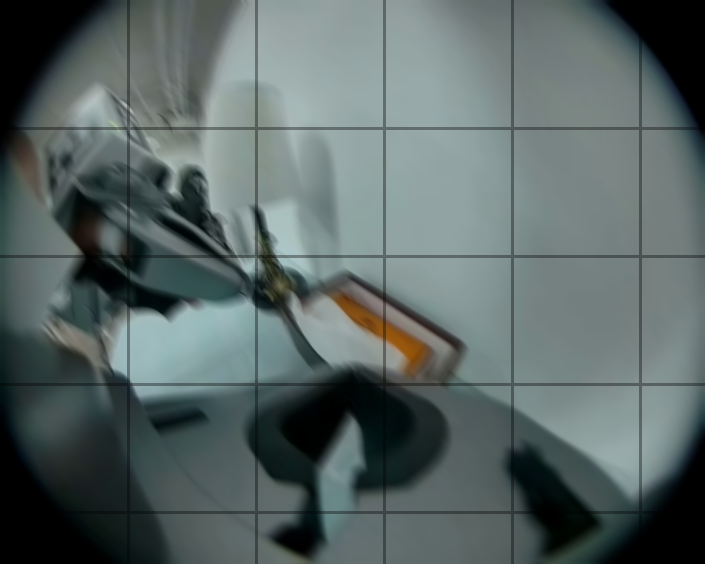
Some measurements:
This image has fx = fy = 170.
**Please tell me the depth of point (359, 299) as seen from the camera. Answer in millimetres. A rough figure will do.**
254 millimetres

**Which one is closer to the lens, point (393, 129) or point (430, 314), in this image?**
Point (393, 129)

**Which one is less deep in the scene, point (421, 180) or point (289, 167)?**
Point (421, 180)

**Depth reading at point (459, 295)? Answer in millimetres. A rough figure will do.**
174 millimetres

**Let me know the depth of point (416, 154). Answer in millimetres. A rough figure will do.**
146 millimetres

